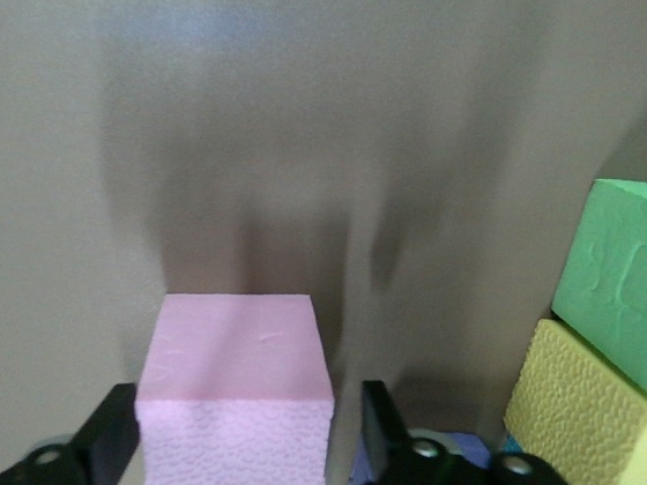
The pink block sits 0.04m from the gripper's fingertips.
